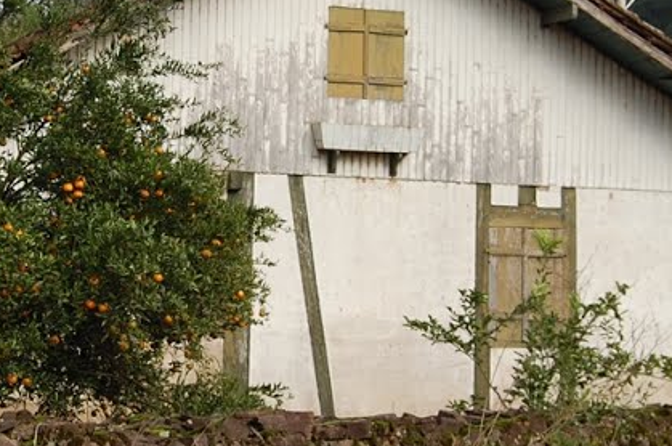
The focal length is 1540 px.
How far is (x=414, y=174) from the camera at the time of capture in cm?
1451

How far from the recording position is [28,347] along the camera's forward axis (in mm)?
8360

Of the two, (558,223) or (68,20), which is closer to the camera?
(68,20)

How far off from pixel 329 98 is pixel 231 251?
5150 millimetres

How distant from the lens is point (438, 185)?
14.6 metres

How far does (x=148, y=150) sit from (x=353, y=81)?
5466mm

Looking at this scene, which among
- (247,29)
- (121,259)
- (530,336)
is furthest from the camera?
(247,29)

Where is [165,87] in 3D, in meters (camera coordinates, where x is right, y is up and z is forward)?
(-1.46, 1.17, 13.21)

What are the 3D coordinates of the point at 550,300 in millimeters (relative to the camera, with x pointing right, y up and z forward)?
(2015, -728, 14964)

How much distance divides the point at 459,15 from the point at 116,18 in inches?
222

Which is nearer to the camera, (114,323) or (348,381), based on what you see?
(114,323)

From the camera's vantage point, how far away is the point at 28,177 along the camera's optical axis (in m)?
9.04

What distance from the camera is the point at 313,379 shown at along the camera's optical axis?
13.8 metres

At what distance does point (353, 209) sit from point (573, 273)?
2.32 meters

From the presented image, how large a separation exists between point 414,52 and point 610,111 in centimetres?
211

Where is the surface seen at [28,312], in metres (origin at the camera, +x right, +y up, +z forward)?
(-1.69, -0.49, 8.40)

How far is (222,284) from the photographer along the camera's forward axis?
9.05m

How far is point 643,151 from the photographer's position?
15459 millimetres

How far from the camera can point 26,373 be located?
8435 mm

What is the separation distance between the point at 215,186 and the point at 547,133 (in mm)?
6496

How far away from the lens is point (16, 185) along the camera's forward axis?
9092mm

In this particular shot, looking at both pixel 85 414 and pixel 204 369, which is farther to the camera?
pixel 204 369

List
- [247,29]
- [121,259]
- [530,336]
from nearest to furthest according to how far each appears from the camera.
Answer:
[121,259], [530,336], [247,29]
